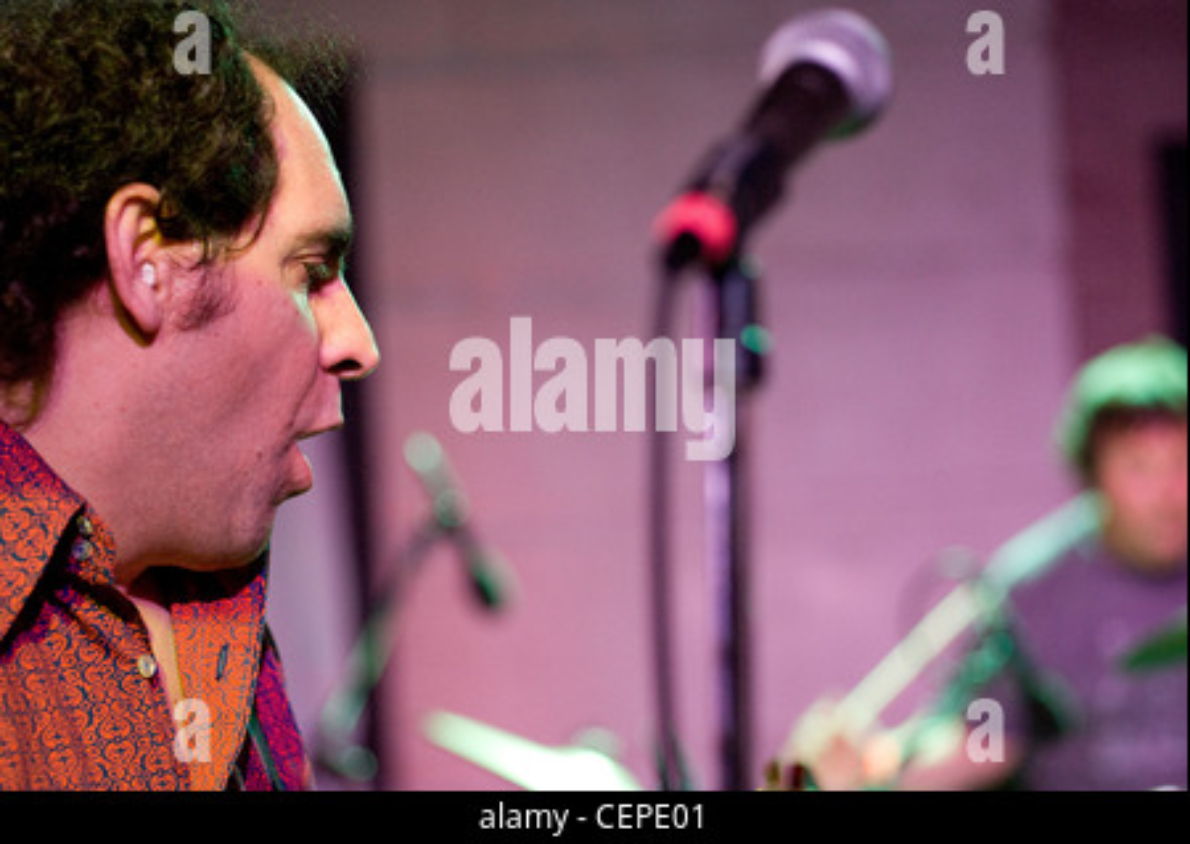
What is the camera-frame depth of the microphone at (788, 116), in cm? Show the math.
Opposite edges: (657, 243), (879, 31)
Physical size across the view ~ 17.0 cm
Size in pixels = sqrt((879 - 657)**2 + (243 - 31)**2) = 307 px
Focal length ~ 3680 px
Distance from the camera = focal length * physical size / size in pixels = 3680 * 17.0 / 307 = 203.8 cm
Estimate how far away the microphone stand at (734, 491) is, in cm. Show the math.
Opposite edges: (741, 255), (731, 790)
Physical size across the view ~ 29.3 cm
Size in pixels = sqrt((741 - 731)**2 + (790 - 255)**2) = 535 px
Distance from the camera = focal length * physical size / size in pixels = 3680 * 29.3 / 535 = 201.5 cm
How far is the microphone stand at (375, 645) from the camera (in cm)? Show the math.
Opposite edges: (479, 541), (313, 763)
Physical size across the view ~ 26.9 cm
Size in pixels = sqrt((479 - 313)**2 + (763 - 541)**2) = 277 px
Distance from the camera = focal length * physical size / size in pixels = 3680 * 26.9 / 277 = 357.4 cm
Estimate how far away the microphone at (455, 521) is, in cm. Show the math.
Opposite edges: (413, 433), (499, 608)
Physical size across the view ~ 17.6 cm
Size in pixels = sqrt((499 - 413)**2 + (608 - 433)**2) = 195 px
Distance from the camera = focal length * physical size / size in pixels = 3680 * 17.6 / 195 = 332.1 cm
